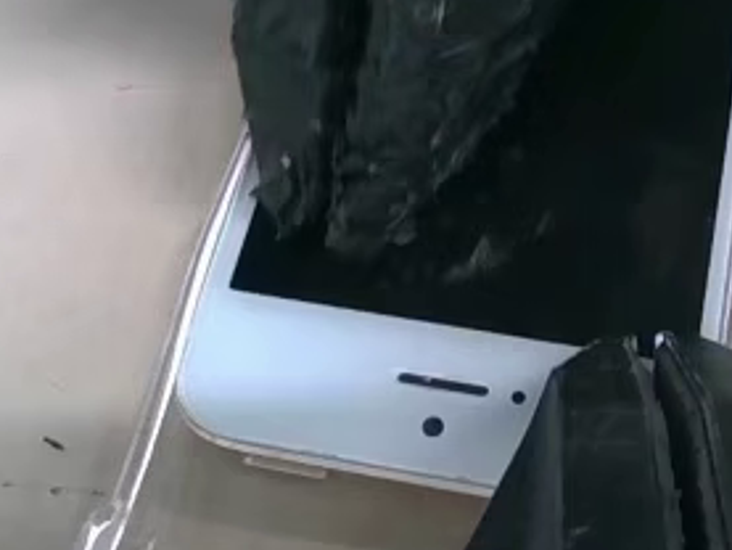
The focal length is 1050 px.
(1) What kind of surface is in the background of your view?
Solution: A plain, light greyish-beige surface
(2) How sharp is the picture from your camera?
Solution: The picture is somewhat soft and lacks fine detail.
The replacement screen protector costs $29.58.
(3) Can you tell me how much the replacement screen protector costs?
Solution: The replacement screen protector costs $29.58.
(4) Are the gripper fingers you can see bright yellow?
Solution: No, the gripper fingers are black.
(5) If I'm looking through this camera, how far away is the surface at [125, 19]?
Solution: about 14.1 cm
